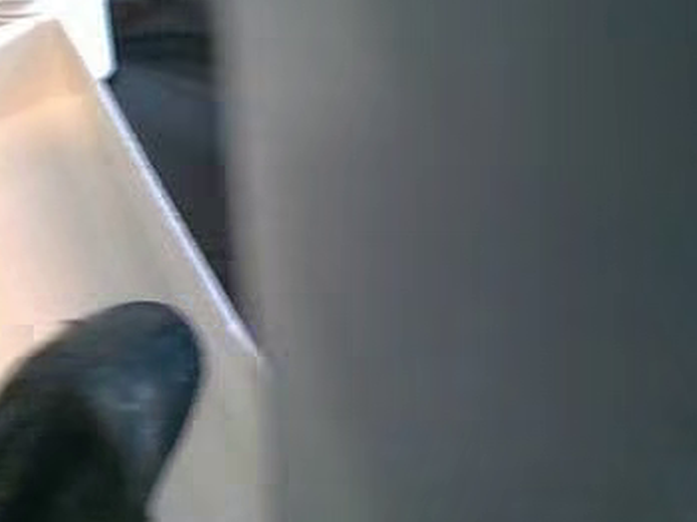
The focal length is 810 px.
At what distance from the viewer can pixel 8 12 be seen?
0.275 meters

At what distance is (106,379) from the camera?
0.072m

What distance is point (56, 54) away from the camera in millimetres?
284

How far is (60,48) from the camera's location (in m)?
0.283

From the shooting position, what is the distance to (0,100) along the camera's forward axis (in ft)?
0.903
